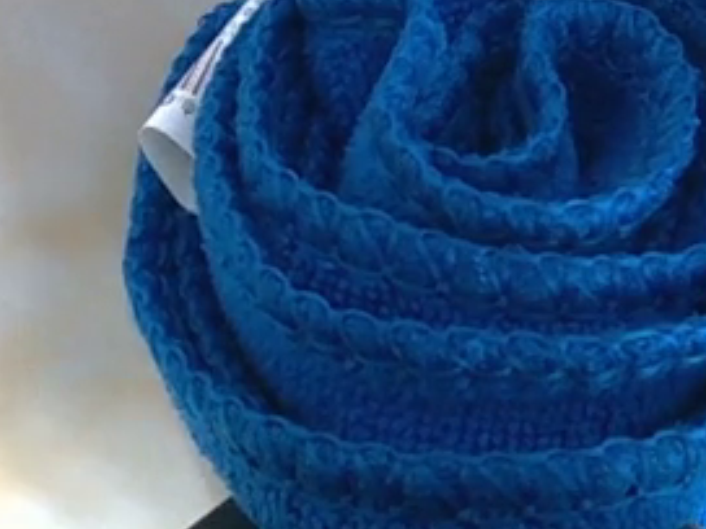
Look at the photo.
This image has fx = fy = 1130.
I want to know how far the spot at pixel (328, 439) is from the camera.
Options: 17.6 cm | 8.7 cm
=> 8.7 cm
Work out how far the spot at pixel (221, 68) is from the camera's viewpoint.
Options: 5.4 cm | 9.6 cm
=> 9.6 cm
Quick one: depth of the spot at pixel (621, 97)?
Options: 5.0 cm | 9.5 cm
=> 9.5 cm
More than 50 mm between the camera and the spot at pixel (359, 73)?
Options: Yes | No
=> Yes
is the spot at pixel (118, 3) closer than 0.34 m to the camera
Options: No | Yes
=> Yes
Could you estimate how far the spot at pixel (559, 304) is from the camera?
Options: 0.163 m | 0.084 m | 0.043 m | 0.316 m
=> 0.084 m
